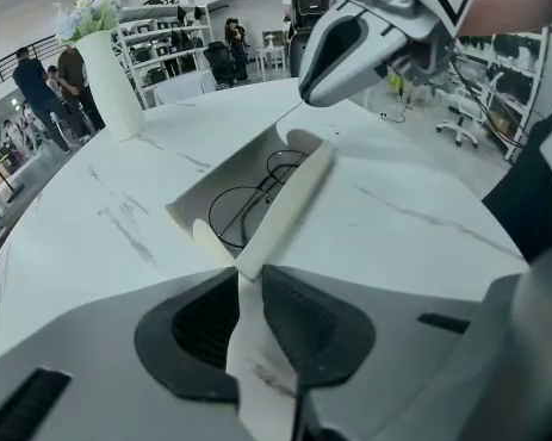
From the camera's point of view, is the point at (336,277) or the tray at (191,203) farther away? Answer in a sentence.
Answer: In terms of distance to the camera, between the tray at (191,203) and the point at (336,277) the larger belongs to the tray at (191,203).
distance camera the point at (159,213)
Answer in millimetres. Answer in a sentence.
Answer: Along the camera's viewing axis, the point at (159,213) is 159 millimetres out.
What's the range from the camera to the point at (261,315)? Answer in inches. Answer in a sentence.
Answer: From where the picture was taken, the point at (261,315) is about 4 inches away.
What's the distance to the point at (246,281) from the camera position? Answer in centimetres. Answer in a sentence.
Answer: From the lens, the point at (246,281) is about 13 centimetres away.
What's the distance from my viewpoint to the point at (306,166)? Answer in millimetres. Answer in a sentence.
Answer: The z-distance from the camera to the point at (306,166) is 166 millimetres.
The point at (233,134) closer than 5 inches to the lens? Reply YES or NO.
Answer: NO
